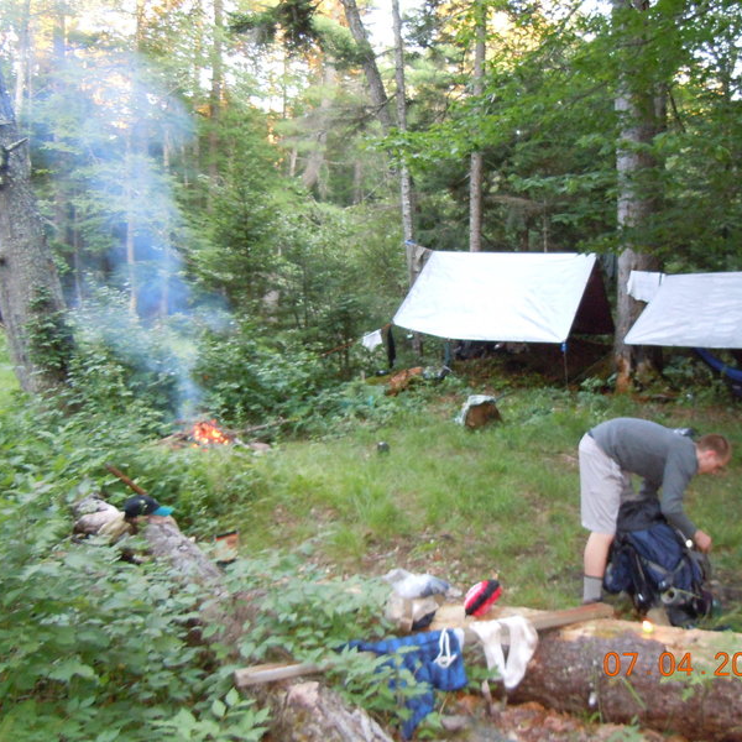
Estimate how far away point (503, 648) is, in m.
2.438
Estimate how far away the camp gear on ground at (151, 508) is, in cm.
387.2
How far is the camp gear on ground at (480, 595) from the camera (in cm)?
268.6
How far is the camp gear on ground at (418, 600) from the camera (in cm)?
269.5
